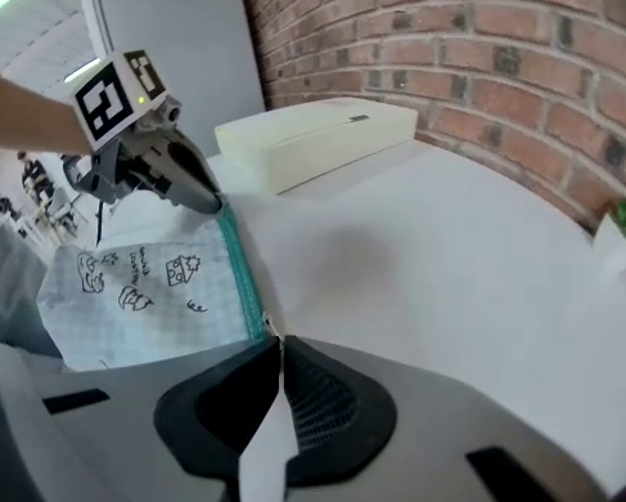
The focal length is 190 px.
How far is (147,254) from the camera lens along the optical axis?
0.132 m

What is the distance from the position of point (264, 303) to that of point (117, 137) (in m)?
0.185

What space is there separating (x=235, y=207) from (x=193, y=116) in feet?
2.202

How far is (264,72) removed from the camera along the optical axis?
0.669 metres

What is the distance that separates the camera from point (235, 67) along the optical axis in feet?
1.718

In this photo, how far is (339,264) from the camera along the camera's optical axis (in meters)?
0.151

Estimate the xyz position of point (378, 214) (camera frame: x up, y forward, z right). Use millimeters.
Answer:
(36, 190, 66)

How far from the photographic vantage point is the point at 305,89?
0.537m

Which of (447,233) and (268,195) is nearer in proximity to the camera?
(447,233)

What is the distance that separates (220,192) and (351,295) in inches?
7.51

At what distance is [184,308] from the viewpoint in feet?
0.369

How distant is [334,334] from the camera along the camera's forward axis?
0.377ft

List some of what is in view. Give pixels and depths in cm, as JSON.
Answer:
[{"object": "teal zip", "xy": [239, 269], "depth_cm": 13.4}]

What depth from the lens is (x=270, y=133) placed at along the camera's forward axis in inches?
9.09

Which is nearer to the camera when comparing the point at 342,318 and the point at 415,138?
the point at 342,318

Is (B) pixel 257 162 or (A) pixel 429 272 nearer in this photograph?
(A) pixel 429 272

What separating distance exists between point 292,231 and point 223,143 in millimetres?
284

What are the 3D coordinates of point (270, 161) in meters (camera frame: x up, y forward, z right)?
(0.100, 0.199, -0.045)
